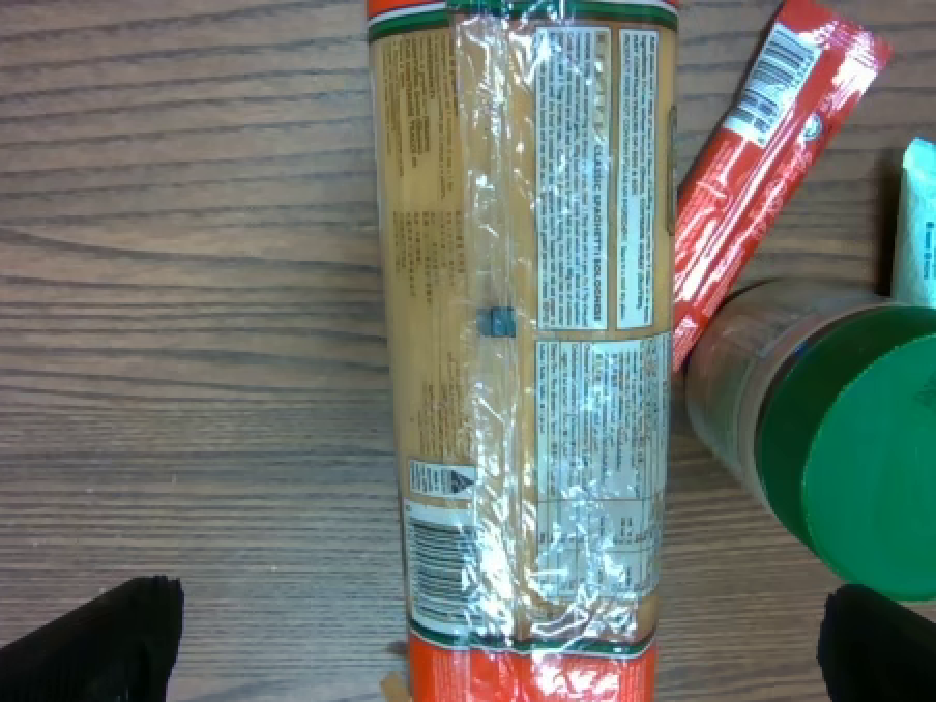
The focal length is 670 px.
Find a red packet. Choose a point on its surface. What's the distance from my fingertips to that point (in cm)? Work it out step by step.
Where the fingertips would meet: pixel (502, 616), depth: about 9.5 cm
Red packet: pixel (821, 63), depth: about 19.4 cm
Ahead = object depth - fingertip depth = 19.4 - 9.5 = 9.9 cm
Right of the fingertips: about 9.2 cm
Down from the fingertips: about -12.4 cm
Total distance = sqrt(ahead^2 + right^2 + down^2) = sqrt(9.9^2 + 9.2^2 + (-12.4)^2) = 18.3 cm
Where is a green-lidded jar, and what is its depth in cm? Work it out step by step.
Position in the image: (885, 413)
Edge pixels: (836, 572), (920, 310)
Span in pixels = sqrt((920 - 836)^2 + (572 - 310)^2) = 275 px
Real span: about 6.2 cm
Depth = focal length * real span / span in pixels = 670 * 6.2 / 275 = 15.1 cm
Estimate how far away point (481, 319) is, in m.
0.180
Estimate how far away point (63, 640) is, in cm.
7.2
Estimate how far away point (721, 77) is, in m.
0.203
